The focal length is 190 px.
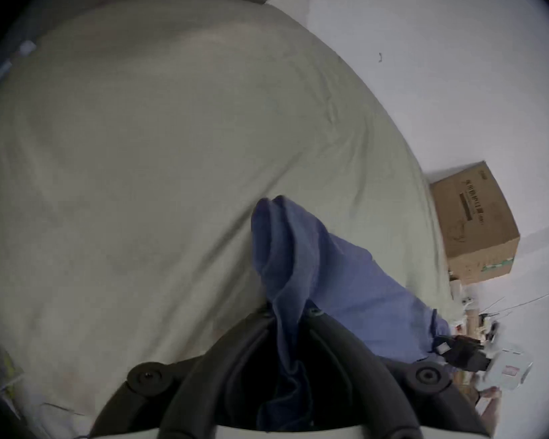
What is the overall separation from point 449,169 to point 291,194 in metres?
1.406

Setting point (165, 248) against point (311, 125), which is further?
point (311, 125)

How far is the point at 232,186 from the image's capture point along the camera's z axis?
139mm

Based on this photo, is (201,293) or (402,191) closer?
(201,293)

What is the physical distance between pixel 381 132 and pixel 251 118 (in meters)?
0.518

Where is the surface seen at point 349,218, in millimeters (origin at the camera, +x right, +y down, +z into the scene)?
(91, -2, 219)

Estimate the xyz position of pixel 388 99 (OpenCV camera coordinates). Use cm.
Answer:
(58.7, -64.7, 75.6)

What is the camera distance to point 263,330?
0.244 ft

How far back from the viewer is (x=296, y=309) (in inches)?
3.52

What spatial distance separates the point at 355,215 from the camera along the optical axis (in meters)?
0.231

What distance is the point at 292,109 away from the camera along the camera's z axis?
0.730ft

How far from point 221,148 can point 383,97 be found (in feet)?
3.444

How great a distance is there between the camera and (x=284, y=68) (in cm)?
25.8

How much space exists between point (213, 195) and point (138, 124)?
0.081 m

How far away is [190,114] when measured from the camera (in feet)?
0.438

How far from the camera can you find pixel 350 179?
25.1cm

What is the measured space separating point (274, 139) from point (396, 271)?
27.3 cm

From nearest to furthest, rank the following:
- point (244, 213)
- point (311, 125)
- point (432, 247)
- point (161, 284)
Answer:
point (161, 284), point (244, 213), point (311, 125), point (432, 247)

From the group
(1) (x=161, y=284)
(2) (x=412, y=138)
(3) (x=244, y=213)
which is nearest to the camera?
(1) (x=161, y=284)

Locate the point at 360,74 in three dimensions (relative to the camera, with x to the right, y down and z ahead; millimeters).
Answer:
(418, -739, 707)

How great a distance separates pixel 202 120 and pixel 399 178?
0.515 m

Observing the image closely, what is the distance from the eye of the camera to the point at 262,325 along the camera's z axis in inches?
3.05

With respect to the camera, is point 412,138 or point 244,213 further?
point 412,138
